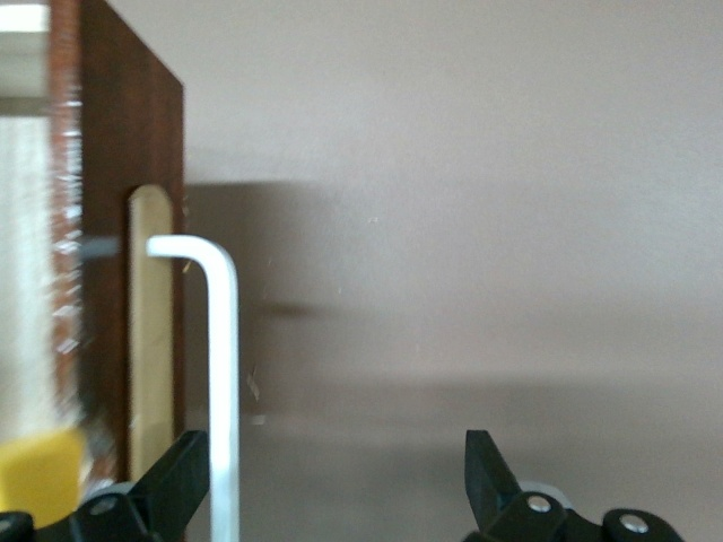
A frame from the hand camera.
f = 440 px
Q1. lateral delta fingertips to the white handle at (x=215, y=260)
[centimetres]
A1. The lateral offset of the white handle at (x=215, y=260) from the gripper fingertips is 4.7 cm left.

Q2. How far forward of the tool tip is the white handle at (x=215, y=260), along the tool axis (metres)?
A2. Along the gripper's pointing direction, the white handle at (x=215, y=260) lies ahead of the fingertips by 0.009 m.

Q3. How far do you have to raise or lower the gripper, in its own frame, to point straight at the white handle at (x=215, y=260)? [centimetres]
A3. The gripper's vertical error to the white handle at (x=215, y=260), expressed in its own frame, is 6.8 cm up.

